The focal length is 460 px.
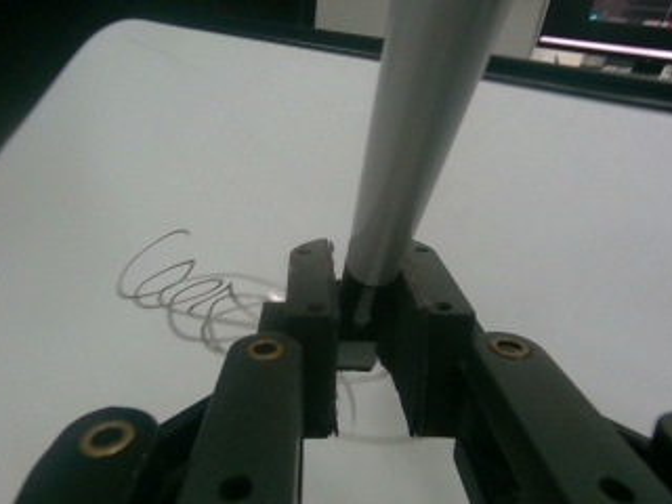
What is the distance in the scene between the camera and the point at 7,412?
181 mm

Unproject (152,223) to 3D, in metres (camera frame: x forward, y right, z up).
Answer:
(0.204, -0.084, 0.013)

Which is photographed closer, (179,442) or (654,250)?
(179,442)

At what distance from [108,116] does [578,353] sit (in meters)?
0.252

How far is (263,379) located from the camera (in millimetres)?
65

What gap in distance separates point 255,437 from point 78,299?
0.577 ft

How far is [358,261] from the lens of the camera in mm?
87

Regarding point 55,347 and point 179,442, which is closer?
point 179,442

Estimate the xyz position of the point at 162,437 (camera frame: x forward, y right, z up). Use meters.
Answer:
(0.060, -0.023, -0.025)

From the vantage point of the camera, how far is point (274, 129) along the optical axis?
0.211 m

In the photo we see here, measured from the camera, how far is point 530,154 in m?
0.189

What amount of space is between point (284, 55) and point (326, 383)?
0.652 feet

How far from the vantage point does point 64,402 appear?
0.176 meters

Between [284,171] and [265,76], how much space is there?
63mm

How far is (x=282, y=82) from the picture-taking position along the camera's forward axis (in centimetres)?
22.4

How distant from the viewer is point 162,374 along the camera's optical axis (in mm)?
169

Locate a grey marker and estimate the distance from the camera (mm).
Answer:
[421, 116], 55 mm

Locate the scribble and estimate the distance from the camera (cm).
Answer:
(190, 288), 18.2 cm

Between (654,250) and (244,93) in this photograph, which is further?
(244,93)
